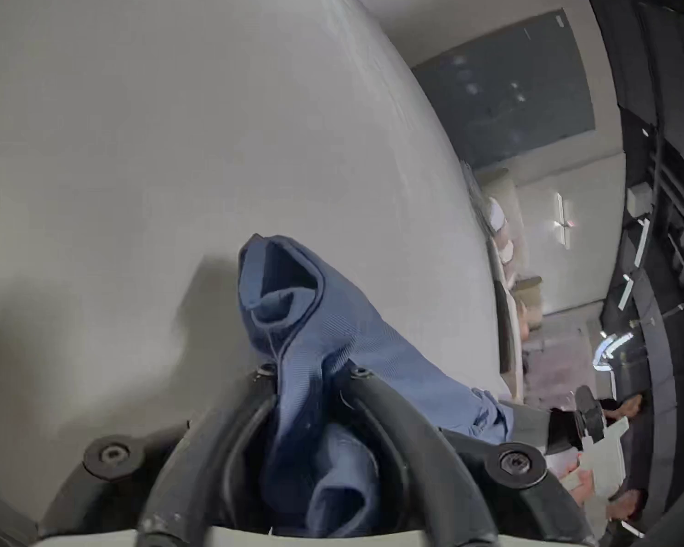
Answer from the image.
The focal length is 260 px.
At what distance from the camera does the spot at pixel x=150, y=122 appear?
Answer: 9.7 centimetres.
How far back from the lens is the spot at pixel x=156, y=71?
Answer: 9.7 centimetres.
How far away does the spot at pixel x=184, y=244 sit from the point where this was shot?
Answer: 11.1 centimetres.
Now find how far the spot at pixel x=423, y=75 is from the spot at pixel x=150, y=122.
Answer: 290.6 centimetres.
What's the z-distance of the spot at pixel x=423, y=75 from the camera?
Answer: 206.0 centimetres.
